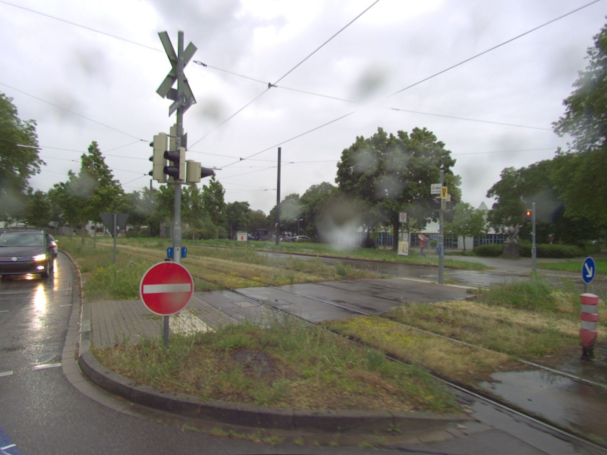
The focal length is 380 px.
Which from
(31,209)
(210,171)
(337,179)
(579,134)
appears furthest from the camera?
(31,209)

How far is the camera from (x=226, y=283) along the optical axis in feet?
39.1

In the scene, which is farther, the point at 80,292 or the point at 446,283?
the point at 446,283

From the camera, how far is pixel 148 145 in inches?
261

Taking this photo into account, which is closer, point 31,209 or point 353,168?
point 353,168

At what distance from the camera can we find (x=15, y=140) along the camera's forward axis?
33.4 m

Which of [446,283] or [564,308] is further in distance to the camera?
[446,283]

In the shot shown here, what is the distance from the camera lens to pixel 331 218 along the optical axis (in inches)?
2220

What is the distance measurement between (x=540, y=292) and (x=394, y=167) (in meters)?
27.0

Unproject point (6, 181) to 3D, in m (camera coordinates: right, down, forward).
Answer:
(-30.10, -4.50, 36.36)

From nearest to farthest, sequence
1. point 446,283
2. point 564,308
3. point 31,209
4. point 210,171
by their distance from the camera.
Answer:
point 210,171, point 564,308, point 446,283, point 31,209

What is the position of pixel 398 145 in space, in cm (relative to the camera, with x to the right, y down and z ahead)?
(908, -765, 3692)

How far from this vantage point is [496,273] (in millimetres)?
18572

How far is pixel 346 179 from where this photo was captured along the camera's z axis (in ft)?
134

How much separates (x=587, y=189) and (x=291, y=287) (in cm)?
3130

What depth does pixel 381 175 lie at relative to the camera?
3657cm

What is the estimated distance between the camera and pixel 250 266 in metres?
18.7

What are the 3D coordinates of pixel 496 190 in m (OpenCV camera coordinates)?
(33.05, -6.12, 67.60)

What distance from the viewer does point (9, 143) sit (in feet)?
113

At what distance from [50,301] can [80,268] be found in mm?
7843

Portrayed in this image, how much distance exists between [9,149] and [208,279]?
34.3m

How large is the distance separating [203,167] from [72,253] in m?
21.9

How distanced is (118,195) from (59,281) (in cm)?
1096
